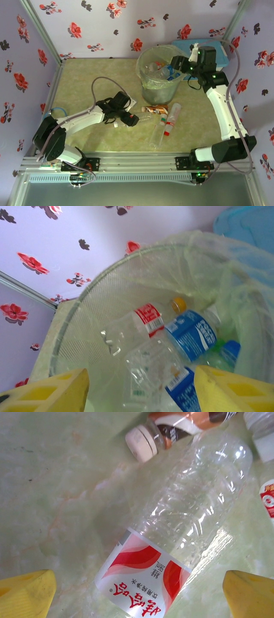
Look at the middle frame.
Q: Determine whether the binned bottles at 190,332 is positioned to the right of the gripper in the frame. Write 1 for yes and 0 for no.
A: 1
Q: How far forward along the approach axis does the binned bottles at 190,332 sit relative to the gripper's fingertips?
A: ~0.114 metres
